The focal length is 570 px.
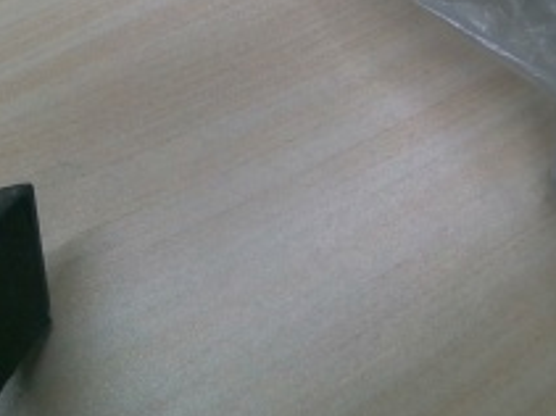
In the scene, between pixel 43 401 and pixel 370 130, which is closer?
pixel 43 401

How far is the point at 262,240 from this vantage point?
115 mm

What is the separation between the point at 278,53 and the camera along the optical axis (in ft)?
0.428

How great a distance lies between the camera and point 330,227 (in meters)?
0.116

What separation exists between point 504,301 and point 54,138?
98 millimetres

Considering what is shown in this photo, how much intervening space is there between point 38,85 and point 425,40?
0.293 feet

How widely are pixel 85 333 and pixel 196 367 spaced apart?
2.2 centimetres

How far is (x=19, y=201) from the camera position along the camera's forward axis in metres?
0.081

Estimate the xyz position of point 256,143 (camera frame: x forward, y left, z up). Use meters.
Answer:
(0.122, 0.005, 0.014)

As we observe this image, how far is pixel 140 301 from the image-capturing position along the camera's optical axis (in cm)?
11.0

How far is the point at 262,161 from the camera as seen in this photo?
0.396 ft

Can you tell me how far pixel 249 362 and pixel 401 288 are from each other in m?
0.032

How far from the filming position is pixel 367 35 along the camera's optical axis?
0.433 ft

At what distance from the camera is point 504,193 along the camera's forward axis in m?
0.121

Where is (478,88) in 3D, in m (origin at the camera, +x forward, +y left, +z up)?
(0.130, -0.045, 0.027)

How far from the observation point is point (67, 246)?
11.3 centimetres

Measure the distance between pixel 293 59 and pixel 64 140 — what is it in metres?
0.054

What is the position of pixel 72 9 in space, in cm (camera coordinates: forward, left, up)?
(13.1, 4.9, 4.7)

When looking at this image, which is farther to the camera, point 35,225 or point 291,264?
point 291,264

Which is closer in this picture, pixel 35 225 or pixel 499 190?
pixel 35 225

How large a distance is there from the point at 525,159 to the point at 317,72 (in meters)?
0.049
